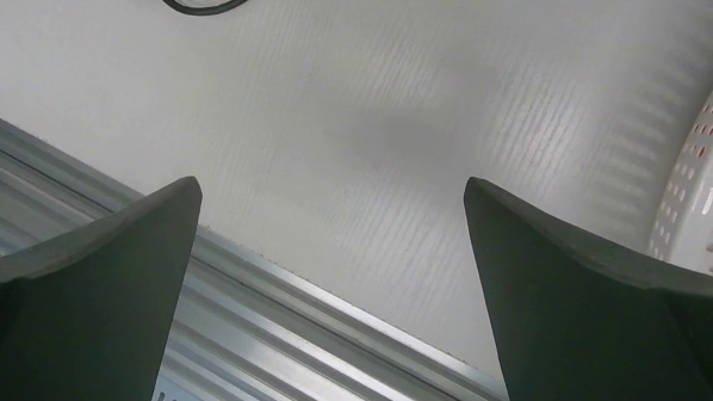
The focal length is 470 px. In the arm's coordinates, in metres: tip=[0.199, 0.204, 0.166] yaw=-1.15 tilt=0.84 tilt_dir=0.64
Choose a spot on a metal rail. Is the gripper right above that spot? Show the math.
Metal rail: at (308, 308)
Going straight down, the gripper lands at: (390, 146)
Error right in the picture ≈ -0.059 m
Error up in the picture ≈ -0.116 m
Picture right, in the arm's axes = (cos(yaw), sin(yaw)) = (cos(-1.15), sin(-1.15)) = (0.408, -0.913)
Picture up, in the arm's axes = (-sin(yaw), cos(yaw)) = (0.913, 0.408)
Move = error right · picture right + error up · picture up = -0.059 · (0.408, -0.913) + (-0.116) · (0.913, 0.408) = (-0.130, 0.007) m
Target = tip + move = (0.199, 0.204) + (-0.130, 0.007) = (0.069, 0.211) m
Length of the move = √((-0.130)² + 0.007²) = 0.130 m
Lined up (within 0.02 m)? 0.130 ≥ 0.02, so no
